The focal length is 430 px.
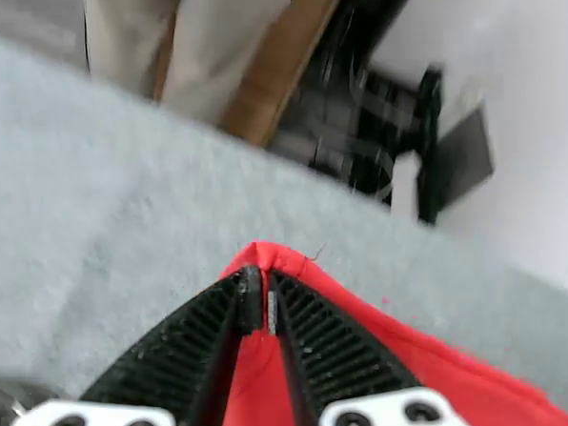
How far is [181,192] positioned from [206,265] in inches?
3.27

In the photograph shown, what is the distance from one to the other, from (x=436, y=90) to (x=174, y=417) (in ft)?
4.676

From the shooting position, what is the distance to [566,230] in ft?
2.630

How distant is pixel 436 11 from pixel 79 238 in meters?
1.238

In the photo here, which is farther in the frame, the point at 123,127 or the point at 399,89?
the point at 399,89

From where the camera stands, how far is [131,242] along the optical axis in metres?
0.399

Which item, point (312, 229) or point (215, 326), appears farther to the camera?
point (312, 229)

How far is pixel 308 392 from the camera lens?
0.275 ft

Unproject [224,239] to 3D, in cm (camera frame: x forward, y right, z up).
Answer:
(42.6, -5.9, -2.6)

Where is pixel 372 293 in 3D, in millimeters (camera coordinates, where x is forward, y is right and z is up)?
(440, 89, -81)

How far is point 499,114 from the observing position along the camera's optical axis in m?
1.045

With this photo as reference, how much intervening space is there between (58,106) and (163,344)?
43.3 cm

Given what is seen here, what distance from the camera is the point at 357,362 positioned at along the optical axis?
9.0 cm

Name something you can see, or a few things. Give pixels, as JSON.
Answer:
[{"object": "red shirt", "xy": [415, 355]}]

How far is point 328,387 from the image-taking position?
84mm

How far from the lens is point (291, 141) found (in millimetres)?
1314

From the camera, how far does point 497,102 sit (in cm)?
106.7
